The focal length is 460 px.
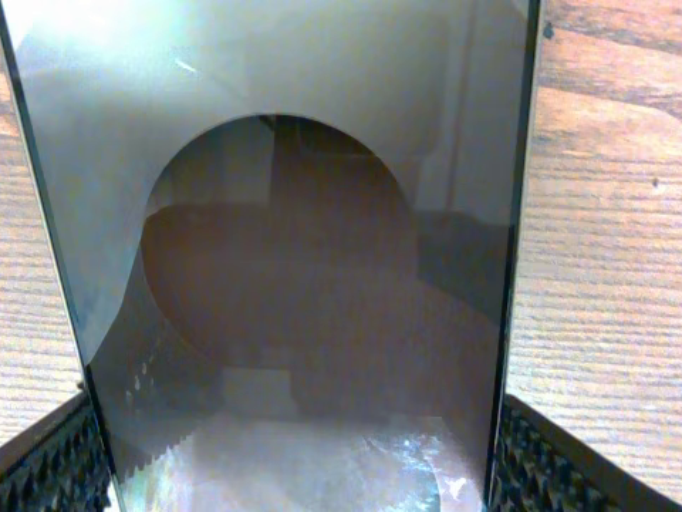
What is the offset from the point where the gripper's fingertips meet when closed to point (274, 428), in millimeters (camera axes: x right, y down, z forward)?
(-6, 2, -1)

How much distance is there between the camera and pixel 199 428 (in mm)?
93

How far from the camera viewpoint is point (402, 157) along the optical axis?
81mm

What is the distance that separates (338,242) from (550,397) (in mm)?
114

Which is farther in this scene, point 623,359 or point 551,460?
point 623,359

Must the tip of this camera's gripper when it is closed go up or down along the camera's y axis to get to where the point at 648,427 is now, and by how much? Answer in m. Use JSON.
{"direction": "down", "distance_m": 0.025}

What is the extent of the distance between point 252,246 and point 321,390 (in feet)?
0.106

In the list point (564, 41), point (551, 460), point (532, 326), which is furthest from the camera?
point (532, 326)

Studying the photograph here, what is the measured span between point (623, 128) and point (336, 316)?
0.354 ft

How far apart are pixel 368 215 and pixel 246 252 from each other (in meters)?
0.023

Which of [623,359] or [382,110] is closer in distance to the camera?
[382,110]

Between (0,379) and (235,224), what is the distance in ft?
0.414

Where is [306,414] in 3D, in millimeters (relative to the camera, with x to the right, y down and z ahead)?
(-7, 32, 94)

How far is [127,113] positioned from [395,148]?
47 mm

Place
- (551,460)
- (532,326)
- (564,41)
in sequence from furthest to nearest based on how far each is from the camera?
(532,326)
(564,41)
(551,460)

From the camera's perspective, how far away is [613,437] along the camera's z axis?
0.164 metres

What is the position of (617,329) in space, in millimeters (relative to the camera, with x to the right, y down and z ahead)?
(89, 24, 154)

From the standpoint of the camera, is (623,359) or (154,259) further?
(623,359)

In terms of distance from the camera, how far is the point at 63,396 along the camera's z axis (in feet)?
0.495

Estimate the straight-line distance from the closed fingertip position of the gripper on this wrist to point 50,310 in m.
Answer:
0.101

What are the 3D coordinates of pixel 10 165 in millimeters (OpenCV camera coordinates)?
(-100, -27, 132)

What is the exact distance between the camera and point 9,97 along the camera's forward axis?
127 mm

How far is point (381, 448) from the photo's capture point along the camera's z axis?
3.81 inches

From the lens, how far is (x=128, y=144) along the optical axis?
0.079 m

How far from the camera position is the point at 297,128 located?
0.079 meters

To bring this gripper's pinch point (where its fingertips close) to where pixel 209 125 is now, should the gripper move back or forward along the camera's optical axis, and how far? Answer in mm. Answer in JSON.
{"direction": "back", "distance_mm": 17}

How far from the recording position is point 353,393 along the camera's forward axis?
0.093m
